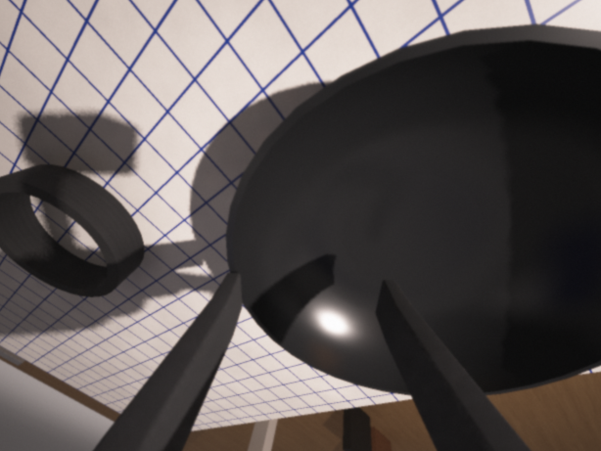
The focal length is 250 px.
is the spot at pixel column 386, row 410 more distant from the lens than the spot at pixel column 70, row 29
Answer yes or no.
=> Yes
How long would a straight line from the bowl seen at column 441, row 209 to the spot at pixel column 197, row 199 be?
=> Approx. 13.4 cm
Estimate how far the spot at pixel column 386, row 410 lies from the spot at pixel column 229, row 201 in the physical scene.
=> Approx. 240.5 cm
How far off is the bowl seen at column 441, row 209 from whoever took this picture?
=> Approx. 12.4 cm
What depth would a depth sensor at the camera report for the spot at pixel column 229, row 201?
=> Approx. 14.7 cm
